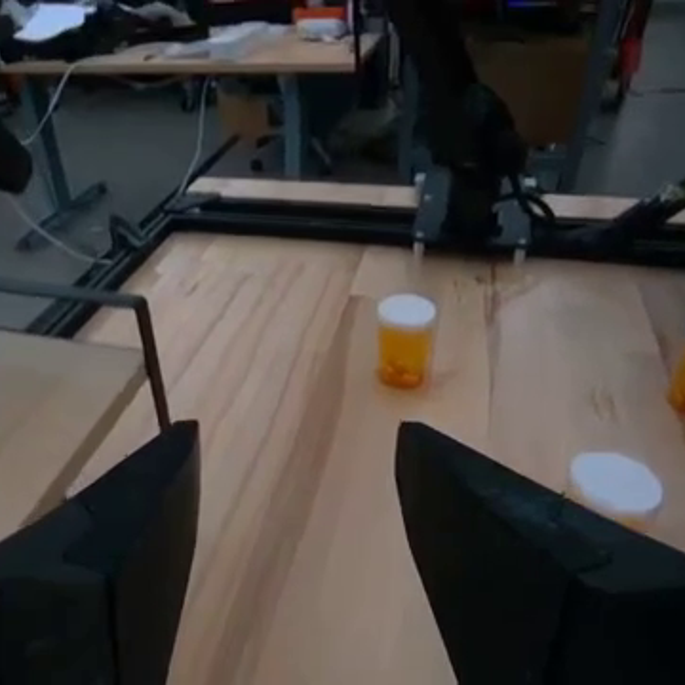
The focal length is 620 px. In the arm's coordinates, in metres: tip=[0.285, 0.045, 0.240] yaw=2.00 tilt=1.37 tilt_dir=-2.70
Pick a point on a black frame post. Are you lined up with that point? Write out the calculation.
Black frame post: pixel (149, 362)
Going straight down, the gripper lands: below the picture
Error right in the picture ≈ -0.070 m
Error up in the picture ≈ 0.182 m
Picture right, in the arm's axes = (cos(yaw), sin(yaw)) = (cos(2.00), sin(2.00)) = (-0.416, 0.909)
Picture up, in the arm's axes = (-sin(yaw), cos(yaw)) = (-0.909, -0.416)
Move = error right × picture right + error up × picture up = -0.070 × (-0.416, 0.909) + 0.182 × (-0.909, -0.416) = (-0.136, -0.139) m
Target = tip + move = (0.285, 0.045) + (-0.136, -0.139) = (0.149, -0.094) m
Distance to move = √((-0.136)² + (-0.139)²) = 0.194 m
Lined up (within 0.02 m)? 0.194 ≥ 0.02, so no
